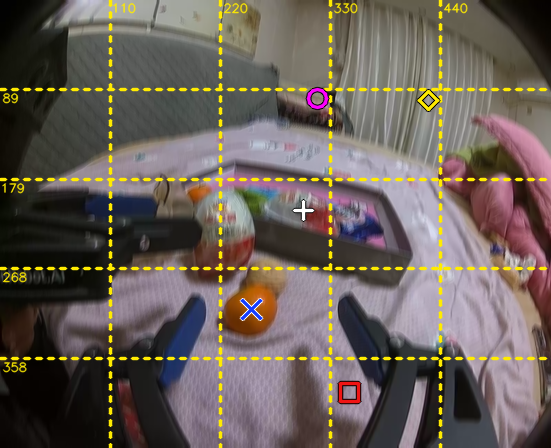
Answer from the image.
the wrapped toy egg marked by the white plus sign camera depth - 19.3 centimetres
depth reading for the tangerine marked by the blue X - 13.3 centimetres
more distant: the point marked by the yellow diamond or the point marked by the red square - the point marked by the yellow diamond
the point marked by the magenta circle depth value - 161.8 centimetres
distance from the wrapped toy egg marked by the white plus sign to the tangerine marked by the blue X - 10.4 centimetres
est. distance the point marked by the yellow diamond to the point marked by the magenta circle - 158.9 centimetres
